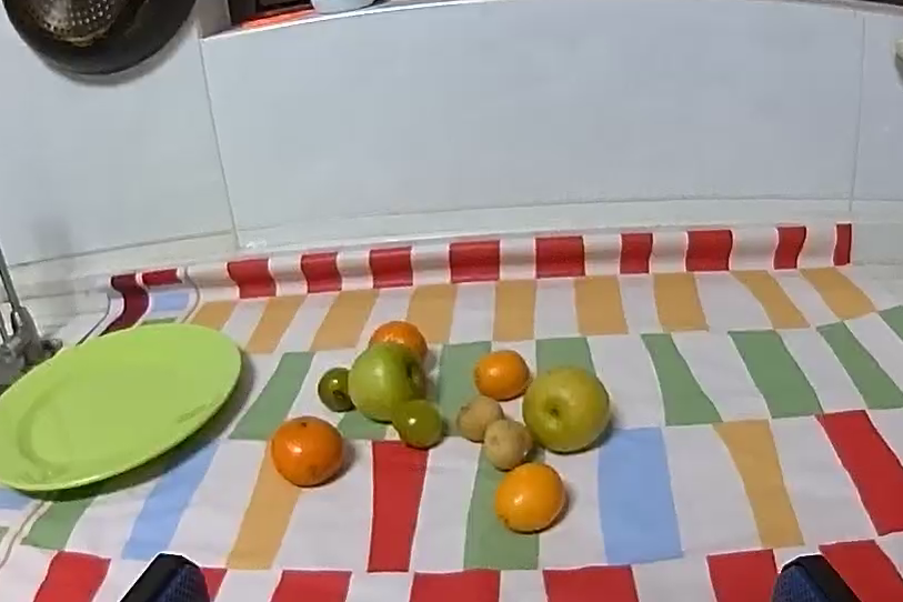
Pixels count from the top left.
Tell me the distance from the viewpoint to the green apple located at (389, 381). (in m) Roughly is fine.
Around 0.41 meters
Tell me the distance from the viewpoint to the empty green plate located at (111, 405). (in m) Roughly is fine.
Around 0.46 meters
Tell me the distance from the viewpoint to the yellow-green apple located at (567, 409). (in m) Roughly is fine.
Around 0.37 meters
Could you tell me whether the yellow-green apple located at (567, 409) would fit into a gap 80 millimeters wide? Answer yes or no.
Yes
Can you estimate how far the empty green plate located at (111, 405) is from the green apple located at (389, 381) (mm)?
Around 233 millimeters
